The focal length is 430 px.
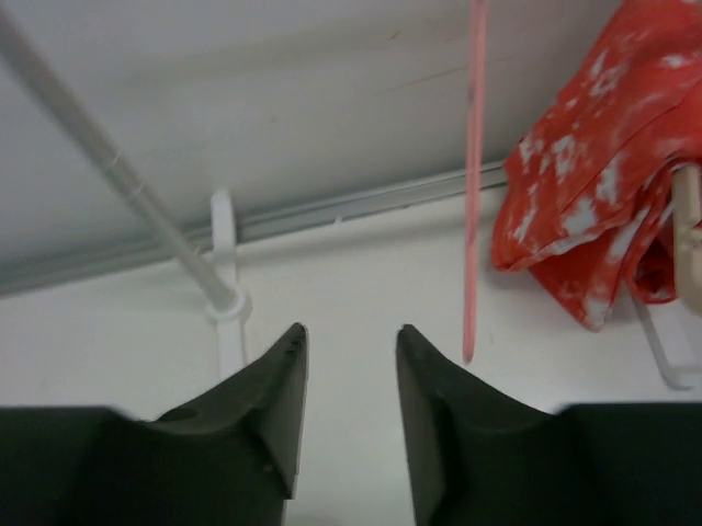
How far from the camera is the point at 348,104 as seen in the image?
54.6cm

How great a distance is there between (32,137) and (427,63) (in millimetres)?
478

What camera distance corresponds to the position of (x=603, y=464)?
0.105 feet

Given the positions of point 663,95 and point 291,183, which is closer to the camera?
point 663,95

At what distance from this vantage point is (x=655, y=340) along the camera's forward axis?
0.470 meters

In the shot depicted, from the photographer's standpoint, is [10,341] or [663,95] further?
[10,341]

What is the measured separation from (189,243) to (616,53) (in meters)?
0.437

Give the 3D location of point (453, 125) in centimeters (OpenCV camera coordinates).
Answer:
(13.5, -19.5, 59.8)

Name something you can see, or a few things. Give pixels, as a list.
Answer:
- hanging hanger (474, 163)

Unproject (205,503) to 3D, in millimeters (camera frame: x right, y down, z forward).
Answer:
(-20, 32, 57)

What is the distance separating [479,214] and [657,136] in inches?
11.91

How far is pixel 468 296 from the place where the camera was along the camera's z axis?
20.91 inches

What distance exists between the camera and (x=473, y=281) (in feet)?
1.770

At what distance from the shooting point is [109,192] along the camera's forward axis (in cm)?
60.4

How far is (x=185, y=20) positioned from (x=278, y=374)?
1.485ft

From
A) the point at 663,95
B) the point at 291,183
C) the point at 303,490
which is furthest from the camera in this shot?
the point at 291,183

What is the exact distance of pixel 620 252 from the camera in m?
0.383

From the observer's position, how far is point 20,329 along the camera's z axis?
2.068 ft
